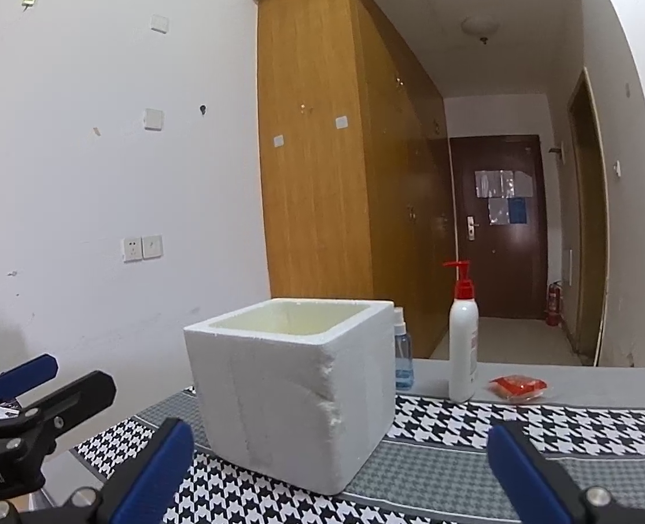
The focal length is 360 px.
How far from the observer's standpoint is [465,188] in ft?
12.157

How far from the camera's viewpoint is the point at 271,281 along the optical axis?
1.900m

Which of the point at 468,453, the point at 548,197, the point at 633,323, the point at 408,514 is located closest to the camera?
the point at 408,514

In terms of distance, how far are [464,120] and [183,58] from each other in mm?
3250

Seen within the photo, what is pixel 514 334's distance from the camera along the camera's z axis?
9.859ft

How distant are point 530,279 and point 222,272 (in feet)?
10.731

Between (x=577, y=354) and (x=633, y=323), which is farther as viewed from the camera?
(x=577, y=354)

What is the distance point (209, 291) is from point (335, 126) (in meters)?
0.967

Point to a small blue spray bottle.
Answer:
[403,360]

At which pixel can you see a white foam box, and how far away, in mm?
(296, 386), 287 mm

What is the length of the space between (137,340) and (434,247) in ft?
7.538

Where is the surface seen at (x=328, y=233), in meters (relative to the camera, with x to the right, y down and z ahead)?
(0.030, -0.135, 1.703)

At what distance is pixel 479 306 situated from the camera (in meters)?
3.721

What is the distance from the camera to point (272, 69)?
1.765 m

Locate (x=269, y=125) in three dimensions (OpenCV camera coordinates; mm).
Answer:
(-288, -743, 1808)

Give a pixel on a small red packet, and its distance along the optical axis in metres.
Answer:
(519, 387), 0.426 metres

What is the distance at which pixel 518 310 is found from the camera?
349.2cm

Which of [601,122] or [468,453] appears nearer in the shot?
[468,453]

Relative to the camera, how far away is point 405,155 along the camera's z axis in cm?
215.8

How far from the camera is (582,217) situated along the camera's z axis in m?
2.202
